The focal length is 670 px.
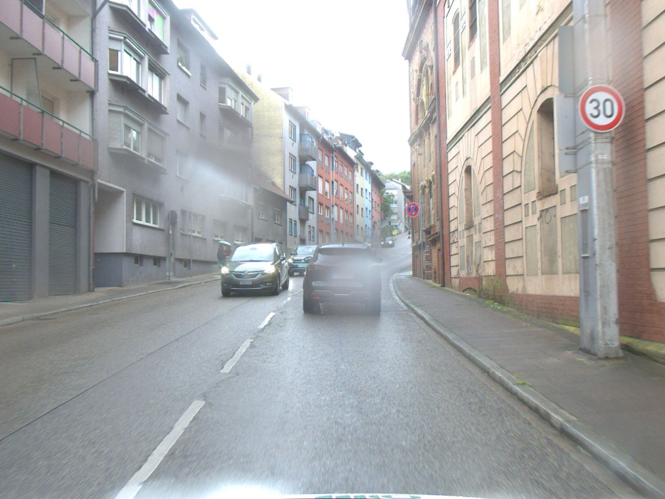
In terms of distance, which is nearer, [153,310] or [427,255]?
[153,310]

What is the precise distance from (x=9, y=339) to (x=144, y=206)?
18.2 meters

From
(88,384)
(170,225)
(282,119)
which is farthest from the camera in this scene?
(282,119)

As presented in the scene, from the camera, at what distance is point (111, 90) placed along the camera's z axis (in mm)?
25997

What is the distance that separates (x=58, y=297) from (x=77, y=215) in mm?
3079

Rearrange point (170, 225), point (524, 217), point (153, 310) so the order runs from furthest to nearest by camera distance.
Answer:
1. point (170, 225)
2. point (153, 310)
3. point (524, 217)

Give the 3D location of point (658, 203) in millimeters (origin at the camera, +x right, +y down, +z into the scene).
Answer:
(4099, -558, 8440)

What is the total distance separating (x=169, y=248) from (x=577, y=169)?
25.9 meters

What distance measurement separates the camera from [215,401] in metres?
6.80

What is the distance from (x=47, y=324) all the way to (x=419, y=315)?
8.12m

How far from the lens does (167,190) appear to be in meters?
32.4

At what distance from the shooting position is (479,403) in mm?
6852

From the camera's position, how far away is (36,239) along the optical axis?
20.2 m

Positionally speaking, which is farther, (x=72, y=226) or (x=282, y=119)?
(x=282, y=119)

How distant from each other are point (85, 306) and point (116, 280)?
26.7ft

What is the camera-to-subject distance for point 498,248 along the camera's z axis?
16208 millimetres

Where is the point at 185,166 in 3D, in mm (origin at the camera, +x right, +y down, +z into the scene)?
(-7872, -4234, 35796)

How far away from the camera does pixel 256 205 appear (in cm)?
4861

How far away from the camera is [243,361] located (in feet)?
29.6

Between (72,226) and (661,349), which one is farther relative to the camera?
(72,226)

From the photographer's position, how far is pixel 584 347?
914cm

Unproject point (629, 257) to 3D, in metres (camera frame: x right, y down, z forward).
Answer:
(4.07, 0.10, 9.17)

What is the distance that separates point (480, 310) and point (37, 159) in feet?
45.1
